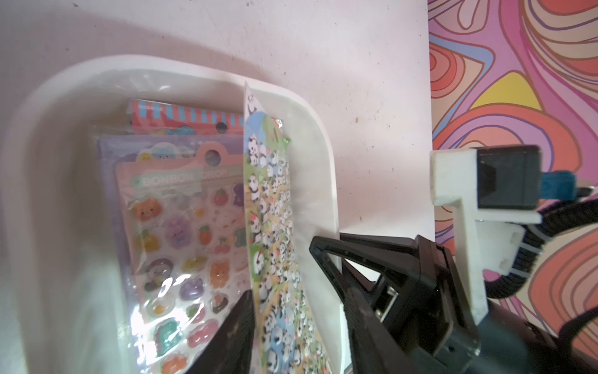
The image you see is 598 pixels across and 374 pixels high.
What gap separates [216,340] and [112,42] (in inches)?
6.80

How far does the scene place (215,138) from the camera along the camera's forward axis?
131 mm

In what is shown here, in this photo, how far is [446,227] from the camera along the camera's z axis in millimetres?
551

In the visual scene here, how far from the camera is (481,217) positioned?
0.374 ft

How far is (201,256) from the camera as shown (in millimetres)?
126

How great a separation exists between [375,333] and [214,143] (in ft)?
0.40

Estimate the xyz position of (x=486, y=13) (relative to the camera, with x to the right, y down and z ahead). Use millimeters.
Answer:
(421, -359, 469)

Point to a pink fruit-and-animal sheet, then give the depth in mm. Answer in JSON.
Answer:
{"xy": [181, 226], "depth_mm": 119}

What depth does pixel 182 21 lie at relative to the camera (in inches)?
6.22

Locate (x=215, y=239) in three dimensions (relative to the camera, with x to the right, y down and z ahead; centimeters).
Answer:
(-5.3, 3.2, 13.1)

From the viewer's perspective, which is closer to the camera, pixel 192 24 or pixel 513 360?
pixel 513 360

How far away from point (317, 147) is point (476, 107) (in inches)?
20.71

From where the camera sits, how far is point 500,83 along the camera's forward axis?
0.46 meters

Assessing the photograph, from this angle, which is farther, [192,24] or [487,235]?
[192,24]

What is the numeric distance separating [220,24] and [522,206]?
0.24 m

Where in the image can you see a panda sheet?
(272,210)

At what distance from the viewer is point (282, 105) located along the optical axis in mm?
154

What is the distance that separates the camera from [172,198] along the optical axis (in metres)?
0.12

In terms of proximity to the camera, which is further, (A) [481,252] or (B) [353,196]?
(B) [353,196]
